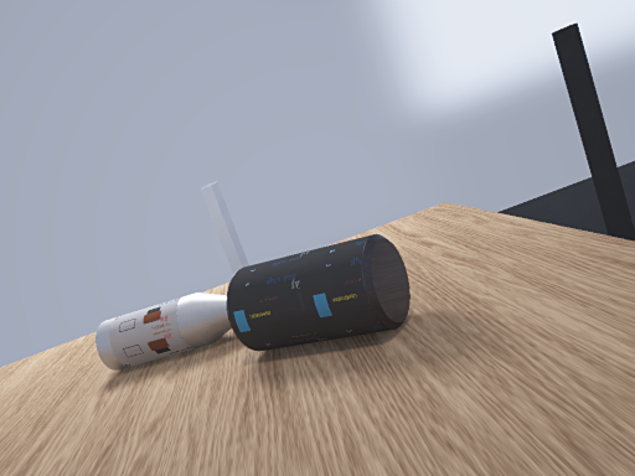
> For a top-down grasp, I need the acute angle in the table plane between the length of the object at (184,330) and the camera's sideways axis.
approximately 12°
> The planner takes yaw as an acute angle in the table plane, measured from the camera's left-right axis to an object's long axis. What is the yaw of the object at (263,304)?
approximately 27°
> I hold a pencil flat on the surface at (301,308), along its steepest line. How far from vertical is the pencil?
approximately 5°
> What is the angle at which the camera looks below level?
approximately 9°
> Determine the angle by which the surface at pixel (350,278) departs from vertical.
approximately 27°
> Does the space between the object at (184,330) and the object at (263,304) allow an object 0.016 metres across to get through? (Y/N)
Y
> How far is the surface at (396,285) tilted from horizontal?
approximately 90°
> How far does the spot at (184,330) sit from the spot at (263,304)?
approximately 0.127 metres
